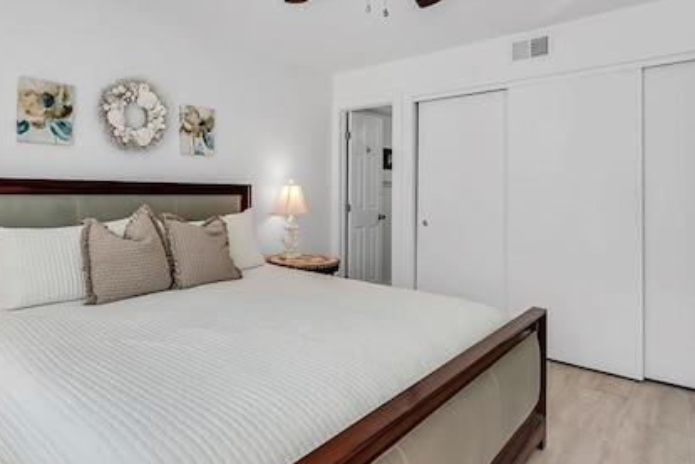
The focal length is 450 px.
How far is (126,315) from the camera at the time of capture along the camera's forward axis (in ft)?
5.65

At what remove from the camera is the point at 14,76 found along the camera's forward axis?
218cm

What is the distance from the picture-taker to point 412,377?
1.41 m

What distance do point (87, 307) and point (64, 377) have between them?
0.80 meters

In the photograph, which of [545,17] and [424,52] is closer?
[545,17]

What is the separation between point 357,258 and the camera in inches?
189

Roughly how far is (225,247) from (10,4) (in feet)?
5.67

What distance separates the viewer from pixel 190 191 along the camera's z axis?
3.01m

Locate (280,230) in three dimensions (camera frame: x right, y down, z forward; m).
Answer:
(-0.61, -0.02, 3.93)

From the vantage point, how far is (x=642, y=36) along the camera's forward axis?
307cm

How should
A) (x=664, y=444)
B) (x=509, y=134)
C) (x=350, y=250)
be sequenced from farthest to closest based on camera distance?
(x=350, y=250), (x=509, y=134), (x=664, y=444)

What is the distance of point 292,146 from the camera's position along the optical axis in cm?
403

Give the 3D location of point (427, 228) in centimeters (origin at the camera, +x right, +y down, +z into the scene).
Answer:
(66, -3, 405)

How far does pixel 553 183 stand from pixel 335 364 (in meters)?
2.66

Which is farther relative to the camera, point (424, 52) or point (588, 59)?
point (424, 52)

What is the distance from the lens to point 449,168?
12.9 ft

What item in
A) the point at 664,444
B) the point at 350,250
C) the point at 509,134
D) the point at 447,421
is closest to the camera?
the point at 447,421

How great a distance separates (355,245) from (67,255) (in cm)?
312

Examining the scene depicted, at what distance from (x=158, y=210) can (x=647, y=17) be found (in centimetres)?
326

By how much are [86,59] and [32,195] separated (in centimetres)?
88

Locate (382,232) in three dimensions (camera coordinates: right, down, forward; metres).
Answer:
(0.35, 0.00, 5.18)

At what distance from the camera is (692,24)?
9.63 ft

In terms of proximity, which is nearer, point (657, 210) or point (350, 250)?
point (657, 210)
